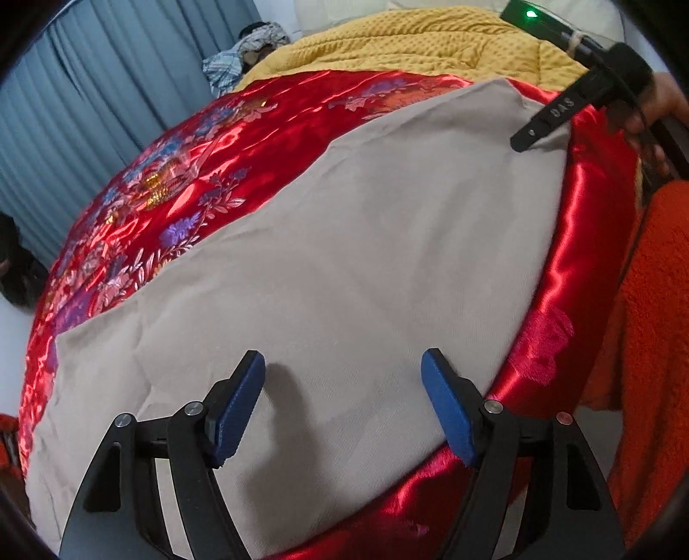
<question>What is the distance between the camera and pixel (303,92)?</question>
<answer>17.6 inches</answer>
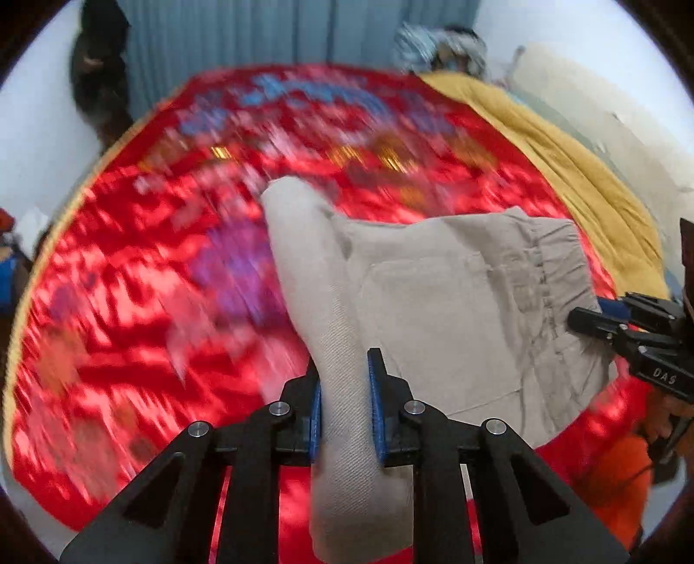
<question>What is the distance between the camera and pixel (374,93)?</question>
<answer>30.6 inches</answer>
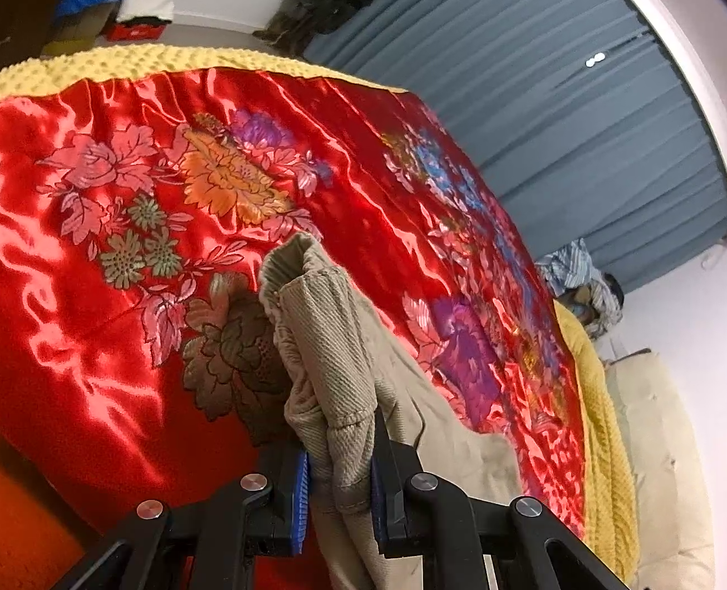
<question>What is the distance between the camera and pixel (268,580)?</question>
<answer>4.9 inches</answer>
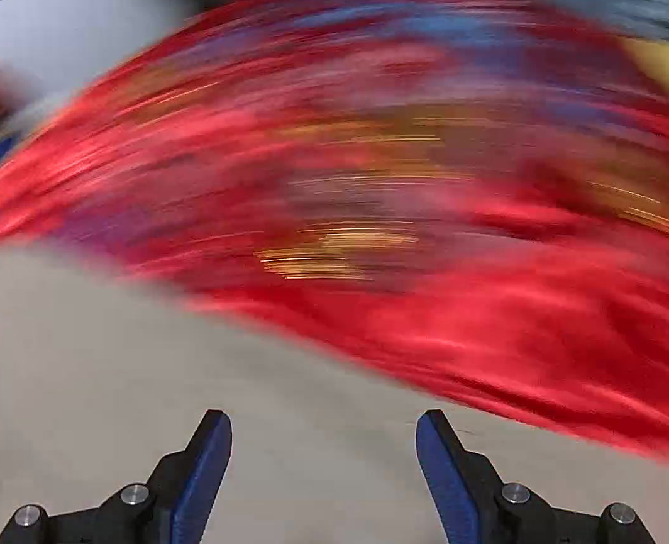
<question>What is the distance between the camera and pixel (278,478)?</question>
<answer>8.0 inches</answer>
